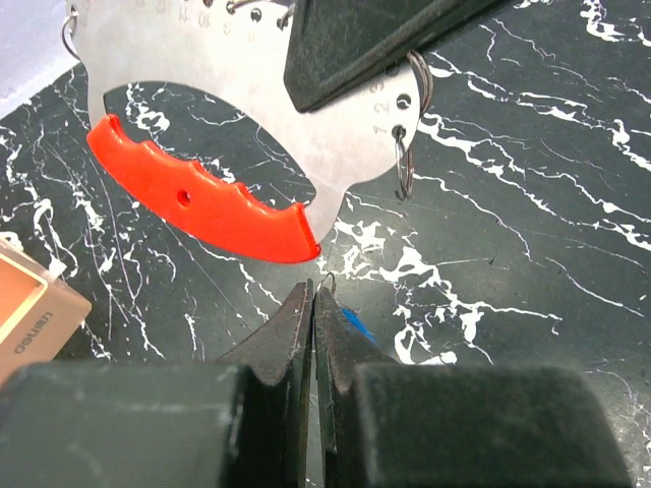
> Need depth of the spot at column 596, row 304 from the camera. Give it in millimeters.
About 215 mm.
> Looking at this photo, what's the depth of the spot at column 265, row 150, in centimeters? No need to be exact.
About 33 cm.
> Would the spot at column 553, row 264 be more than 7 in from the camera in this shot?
Yes.
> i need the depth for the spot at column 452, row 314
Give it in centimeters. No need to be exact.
About 23 cm.
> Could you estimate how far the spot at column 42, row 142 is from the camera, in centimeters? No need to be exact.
About 41 cm.
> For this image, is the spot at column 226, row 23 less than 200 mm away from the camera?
Yes.
